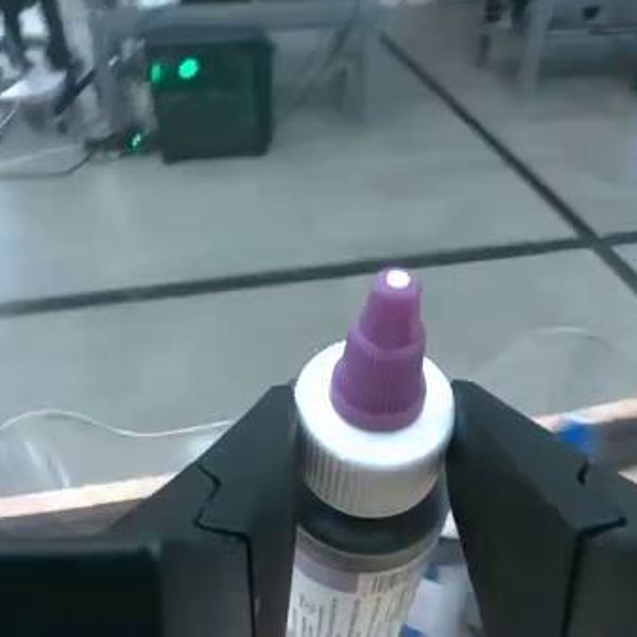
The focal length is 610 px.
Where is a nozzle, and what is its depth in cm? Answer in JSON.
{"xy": [386, 344], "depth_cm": 8.9}
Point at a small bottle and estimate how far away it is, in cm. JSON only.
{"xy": [372, 397], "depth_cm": 9.2}
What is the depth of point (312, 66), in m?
3.336
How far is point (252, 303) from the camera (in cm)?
190.2
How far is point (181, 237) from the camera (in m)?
2.219
